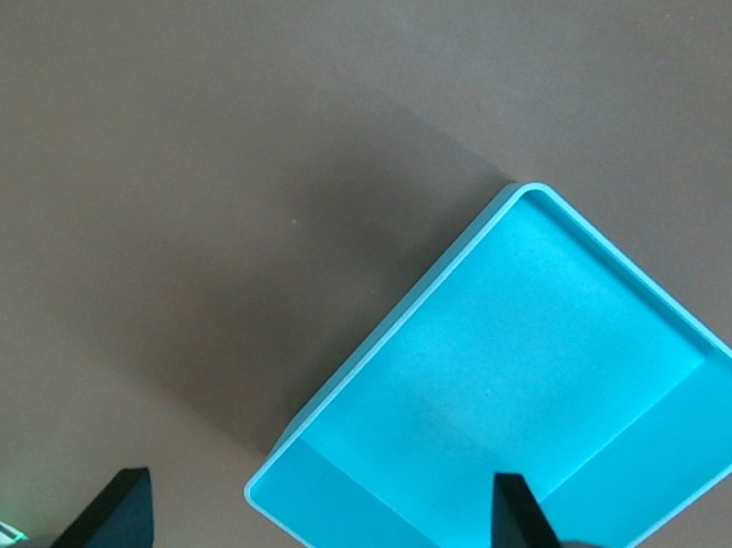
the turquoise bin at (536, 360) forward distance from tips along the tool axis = 32 cm.
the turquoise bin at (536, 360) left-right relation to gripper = Right.
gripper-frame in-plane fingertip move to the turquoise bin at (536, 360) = Right 16 cm, down 5 cm.
